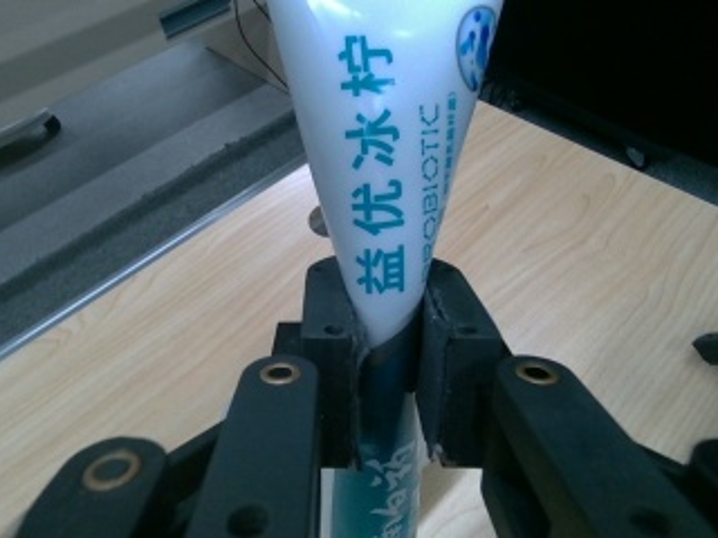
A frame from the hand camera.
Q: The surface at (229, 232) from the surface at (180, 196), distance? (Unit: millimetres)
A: 1010
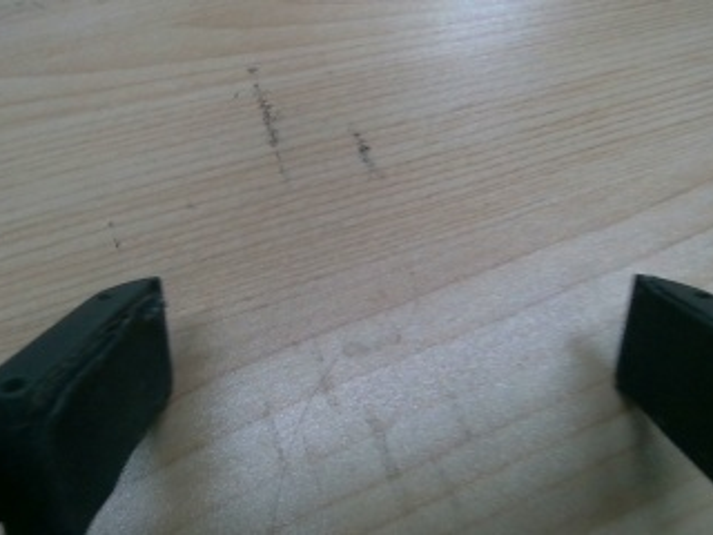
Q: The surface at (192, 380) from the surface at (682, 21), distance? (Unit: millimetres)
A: 168
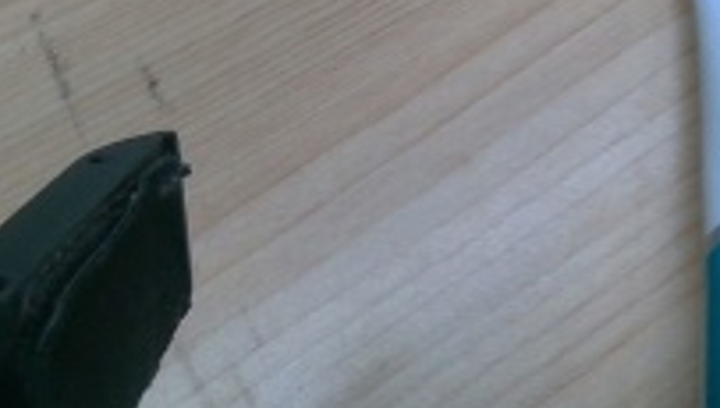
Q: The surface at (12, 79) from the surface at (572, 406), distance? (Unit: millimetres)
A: 161
